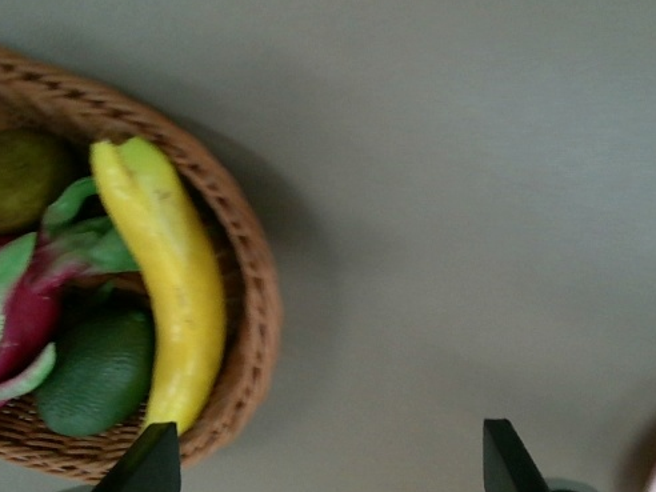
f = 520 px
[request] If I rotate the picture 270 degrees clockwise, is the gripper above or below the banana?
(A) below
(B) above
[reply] B
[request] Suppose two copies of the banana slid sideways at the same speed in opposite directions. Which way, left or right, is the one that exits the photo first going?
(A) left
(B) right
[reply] A
